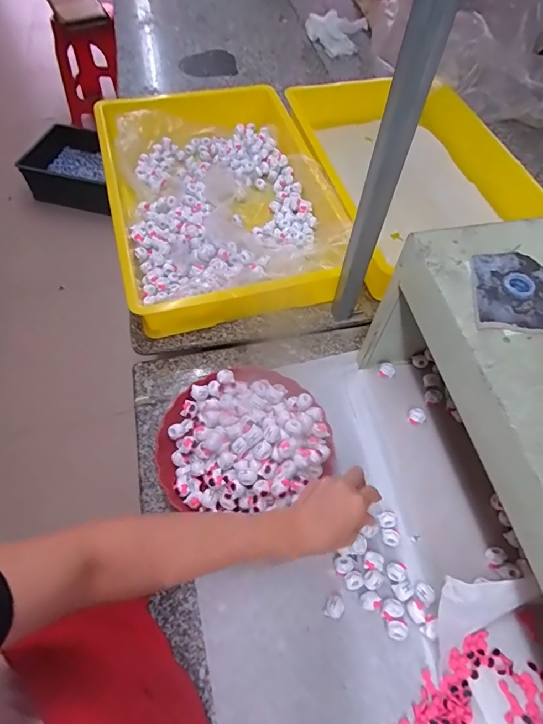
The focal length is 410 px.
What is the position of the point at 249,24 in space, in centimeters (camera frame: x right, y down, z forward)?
(-7.4, -111.4, 136.3)

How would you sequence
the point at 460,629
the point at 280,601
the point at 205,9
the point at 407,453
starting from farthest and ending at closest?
the point at 205,9
the point at 407,453
the point at 280,601
the point at 460,629

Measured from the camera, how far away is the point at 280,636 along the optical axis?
0.511 m

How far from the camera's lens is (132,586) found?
33.9 centimetres

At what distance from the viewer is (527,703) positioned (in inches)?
18.50

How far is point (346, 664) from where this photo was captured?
0.497 meters

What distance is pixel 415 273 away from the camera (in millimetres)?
473

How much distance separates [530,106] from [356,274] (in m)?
0.887

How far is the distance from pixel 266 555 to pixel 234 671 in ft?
0.627

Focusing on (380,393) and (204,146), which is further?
(204,146)

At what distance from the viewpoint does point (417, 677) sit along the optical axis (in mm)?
495

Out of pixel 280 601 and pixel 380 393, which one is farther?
pixel 380 393

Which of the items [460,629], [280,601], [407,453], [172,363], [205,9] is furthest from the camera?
[205,9]

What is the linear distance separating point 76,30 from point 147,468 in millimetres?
2411

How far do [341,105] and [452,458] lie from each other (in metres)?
0.886

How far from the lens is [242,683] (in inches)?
19.19

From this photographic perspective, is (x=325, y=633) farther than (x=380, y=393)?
No

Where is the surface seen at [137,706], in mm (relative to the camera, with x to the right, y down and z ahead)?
(-105, 269, 323)

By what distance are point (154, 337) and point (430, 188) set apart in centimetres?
67.2

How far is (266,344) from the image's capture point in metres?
0.735

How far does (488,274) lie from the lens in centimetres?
43.5

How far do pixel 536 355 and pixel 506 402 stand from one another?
6.6 cm

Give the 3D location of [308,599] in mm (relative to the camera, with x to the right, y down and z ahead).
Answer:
(47, 304, 529)
